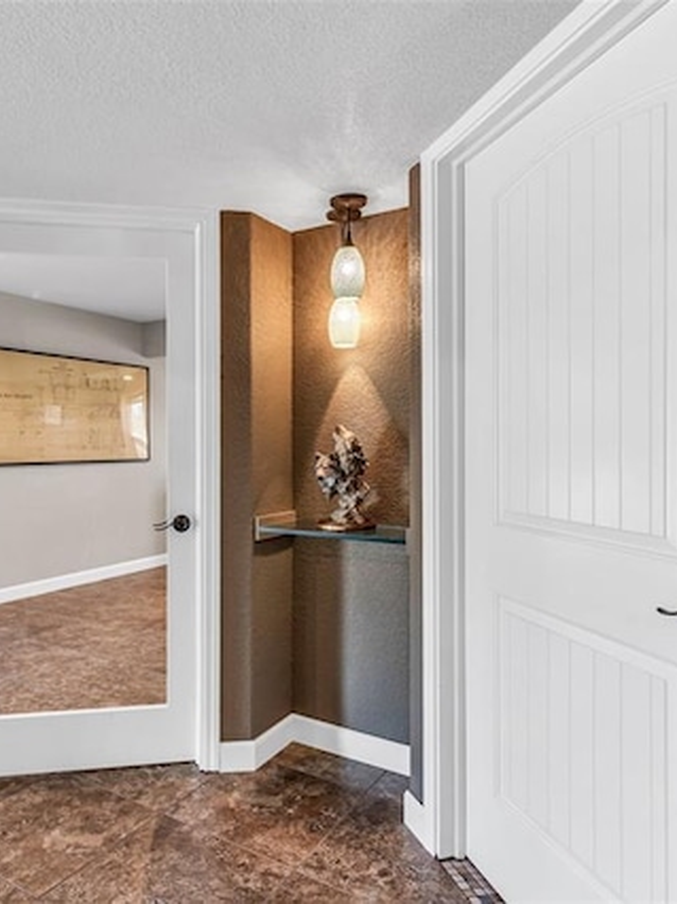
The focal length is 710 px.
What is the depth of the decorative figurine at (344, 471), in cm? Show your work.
Edge pixels: (336, 425), (353, 529)
Physical span ≈ 38.3 cm
Apparent span = √((353 - 336)² + (529 - 425)²) = 105 px
Distance from the camera = focal length · physical span / apparent span = 710 · 38.3 / 105 = 259.0 cm
